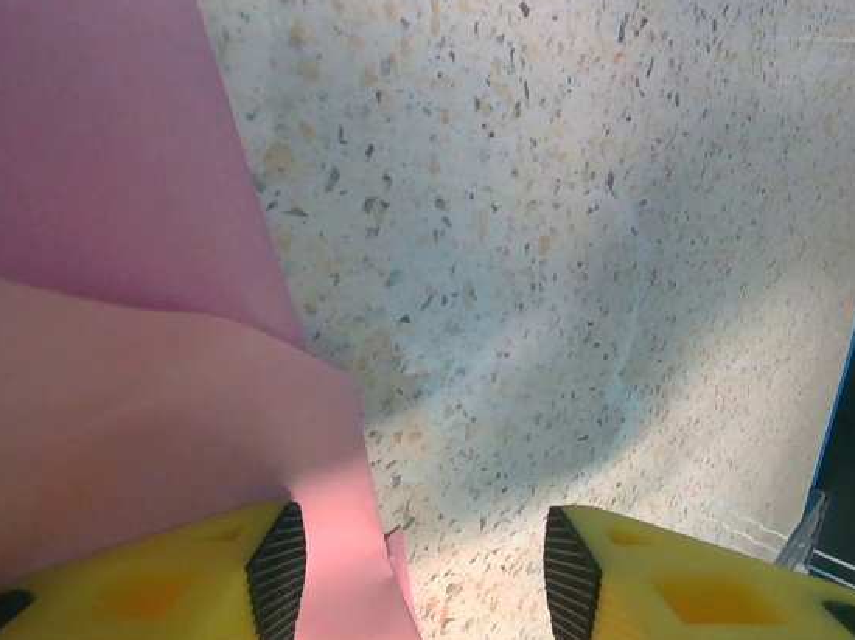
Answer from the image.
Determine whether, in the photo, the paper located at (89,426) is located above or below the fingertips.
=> The paper located at (89,426) appears above the fingertips in the photo.
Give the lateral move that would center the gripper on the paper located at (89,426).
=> Maybe 3.8 cm left.
